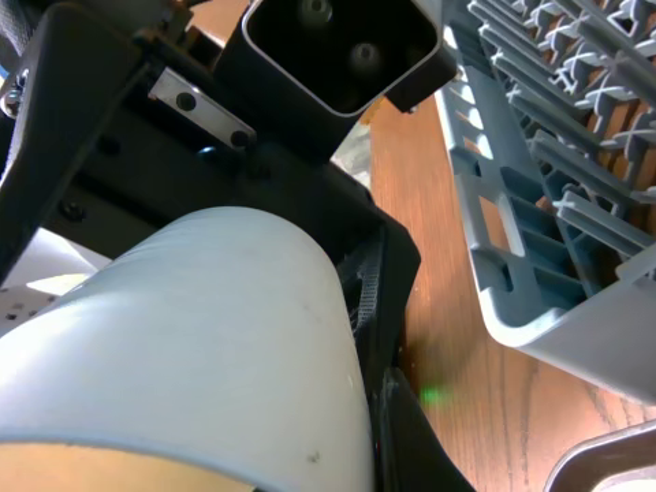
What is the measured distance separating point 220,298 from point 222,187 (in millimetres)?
76

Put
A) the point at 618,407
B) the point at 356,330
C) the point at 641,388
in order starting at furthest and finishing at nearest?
the point at 618,407
the point at 641,388
the point at 356,330

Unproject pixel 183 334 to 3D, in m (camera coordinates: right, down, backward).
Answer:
(-0.021, 0.013, -0.067)

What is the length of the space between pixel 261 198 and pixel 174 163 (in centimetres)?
2.8

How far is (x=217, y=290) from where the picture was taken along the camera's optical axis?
79 mm

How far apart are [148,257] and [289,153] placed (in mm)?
67

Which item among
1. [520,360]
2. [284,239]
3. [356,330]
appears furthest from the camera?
[520,360]

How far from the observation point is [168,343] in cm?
6.4

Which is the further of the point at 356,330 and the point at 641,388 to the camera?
the point at 641,388

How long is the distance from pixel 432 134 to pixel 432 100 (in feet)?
0.225

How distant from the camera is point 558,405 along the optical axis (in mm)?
269

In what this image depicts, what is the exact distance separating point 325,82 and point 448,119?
22.1cm

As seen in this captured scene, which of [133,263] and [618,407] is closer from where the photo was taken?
[133,263]

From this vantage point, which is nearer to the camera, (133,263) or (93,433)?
(93,433)

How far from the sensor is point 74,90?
10.3 cm

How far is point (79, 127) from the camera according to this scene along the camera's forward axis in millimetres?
101

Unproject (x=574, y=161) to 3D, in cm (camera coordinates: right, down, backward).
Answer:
(14.0, -4.8, -24.0)

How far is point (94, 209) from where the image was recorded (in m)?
0.140

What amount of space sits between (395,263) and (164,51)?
0.311ft

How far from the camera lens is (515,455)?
0.285m

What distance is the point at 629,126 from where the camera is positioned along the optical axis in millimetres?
283

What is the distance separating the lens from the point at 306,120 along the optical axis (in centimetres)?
13.8

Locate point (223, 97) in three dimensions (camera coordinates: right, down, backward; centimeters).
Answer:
(-3.1, -4.4, -13.5)
